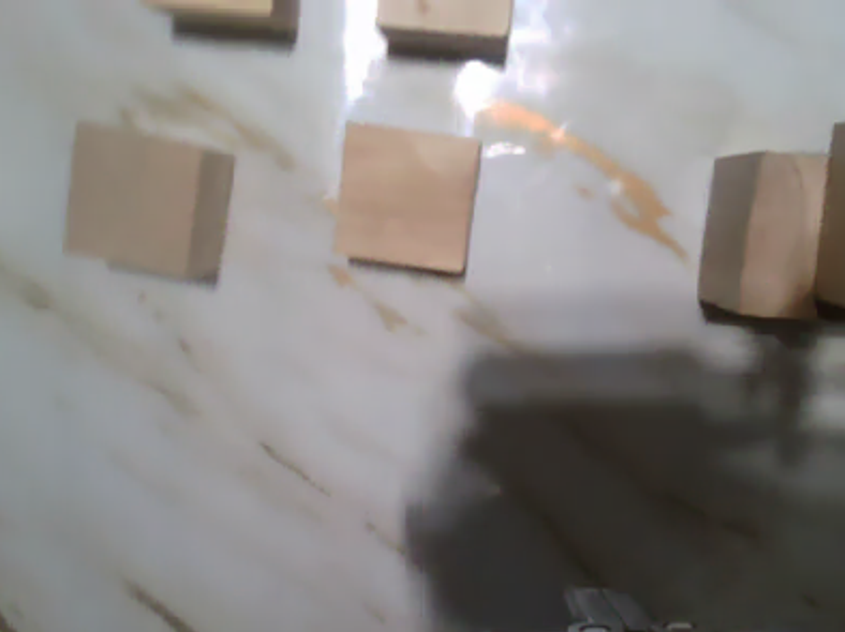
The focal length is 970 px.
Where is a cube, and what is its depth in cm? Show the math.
Location: (149, 181)
Opposite edges: (72, 190), (226, 218)
Apparent size = √((226 − 72)² + (218 − 190)²) = 157 px
Physical size ≈ 6.1 cm
Distance from the camera = focal length × physical size / apparent size = 970 × 6.1 / 157 = 37.7 cm
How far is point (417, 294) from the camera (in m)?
0.42
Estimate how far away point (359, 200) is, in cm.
36.5
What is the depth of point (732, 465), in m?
0.42
